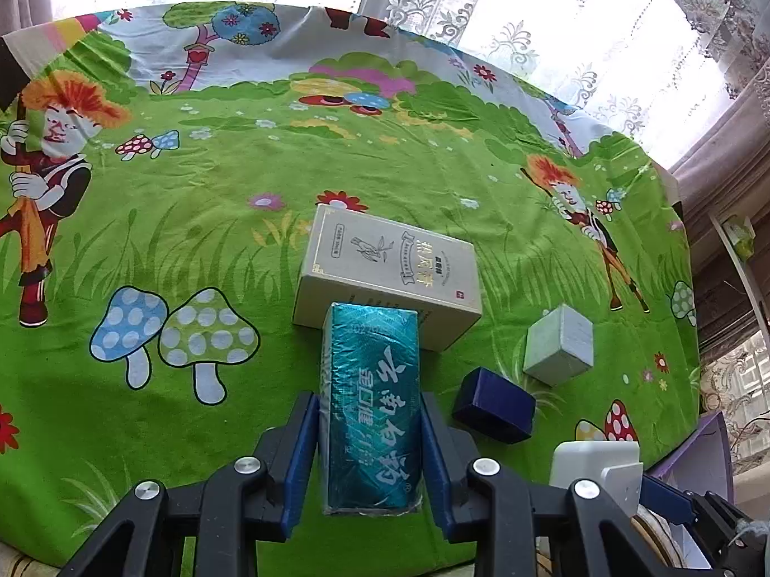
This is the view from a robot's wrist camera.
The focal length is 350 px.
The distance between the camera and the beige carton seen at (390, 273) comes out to 17.0cm.
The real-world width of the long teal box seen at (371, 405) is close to 3.1cm.
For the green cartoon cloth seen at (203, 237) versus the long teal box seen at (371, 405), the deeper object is the green cartoon cloth.
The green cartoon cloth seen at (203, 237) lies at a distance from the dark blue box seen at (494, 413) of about 21.1cm.
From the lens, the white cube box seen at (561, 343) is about 19.5cm away.
